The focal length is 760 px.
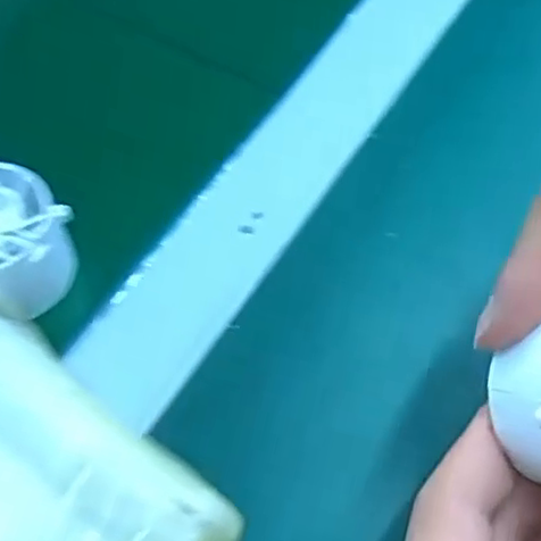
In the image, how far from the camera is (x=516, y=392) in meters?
0.183

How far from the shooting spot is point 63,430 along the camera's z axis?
228 mm

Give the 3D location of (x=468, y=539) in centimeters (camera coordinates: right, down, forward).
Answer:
(4.5, 6.1, 17.0)

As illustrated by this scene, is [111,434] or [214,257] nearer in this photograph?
[111,434]

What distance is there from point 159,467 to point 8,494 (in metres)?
0.046

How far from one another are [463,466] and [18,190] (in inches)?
7.33

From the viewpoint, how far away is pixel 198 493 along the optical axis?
0.215 meters

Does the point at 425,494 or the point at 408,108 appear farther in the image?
the point at 408,108

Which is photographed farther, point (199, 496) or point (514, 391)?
point (199, 496)

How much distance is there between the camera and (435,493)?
0.586 feet

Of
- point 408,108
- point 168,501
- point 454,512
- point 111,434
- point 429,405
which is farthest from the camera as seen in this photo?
point 408,108

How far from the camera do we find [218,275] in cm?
28.1

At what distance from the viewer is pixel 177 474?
221mm

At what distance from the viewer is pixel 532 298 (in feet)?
0.601

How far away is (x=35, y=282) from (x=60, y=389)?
0.052 metres

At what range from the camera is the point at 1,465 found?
22.3 centimetres

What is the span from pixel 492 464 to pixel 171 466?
0.093 meters

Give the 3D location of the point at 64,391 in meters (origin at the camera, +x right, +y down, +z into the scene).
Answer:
(-0.065, 0.038, 0.235)

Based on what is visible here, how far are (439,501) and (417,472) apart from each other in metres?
0.079

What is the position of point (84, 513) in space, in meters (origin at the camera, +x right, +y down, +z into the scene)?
(-0.054, 0.071, 0.215)

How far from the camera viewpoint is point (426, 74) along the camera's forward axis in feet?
1.106

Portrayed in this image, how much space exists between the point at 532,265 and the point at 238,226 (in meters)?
0.137

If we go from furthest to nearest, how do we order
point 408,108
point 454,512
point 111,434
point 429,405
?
point 408,108 → point 429,405 → point 111,434 → point 454,512
